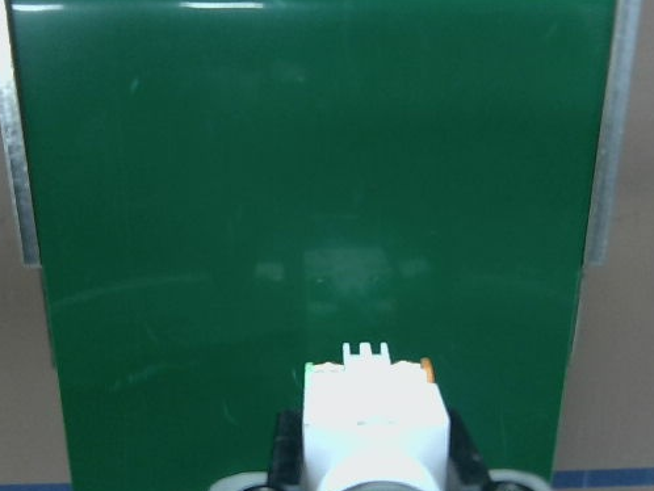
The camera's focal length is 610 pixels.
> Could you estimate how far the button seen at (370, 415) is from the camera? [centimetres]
13.2 centimetres
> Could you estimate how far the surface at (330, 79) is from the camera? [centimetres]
15.4 centimetres
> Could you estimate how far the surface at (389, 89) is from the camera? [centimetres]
15.5 centimetres
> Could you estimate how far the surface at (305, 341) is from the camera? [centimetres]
17.4 centimetres
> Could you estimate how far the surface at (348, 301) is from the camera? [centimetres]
17.0 centimetres
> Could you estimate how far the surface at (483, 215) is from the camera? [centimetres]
16.6 centimetres
